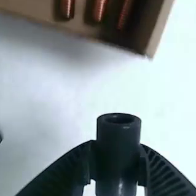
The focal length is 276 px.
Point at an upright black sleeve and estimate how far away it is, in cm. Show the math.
Pixel: (118, 129)
Edges: (93, 155), (140, 161)
Size in pixels = √((140 - 93)² + (161 - 155)²) = 47 px
True size ≈ 2.2 cm
Depth = focal length × true size / size in pixels = 276 × 2.2 / 47 = 12.9 cm
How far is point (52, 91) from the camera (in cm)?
18.4
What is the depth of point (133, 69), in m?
0.180
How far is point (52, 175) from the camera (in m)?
0.108
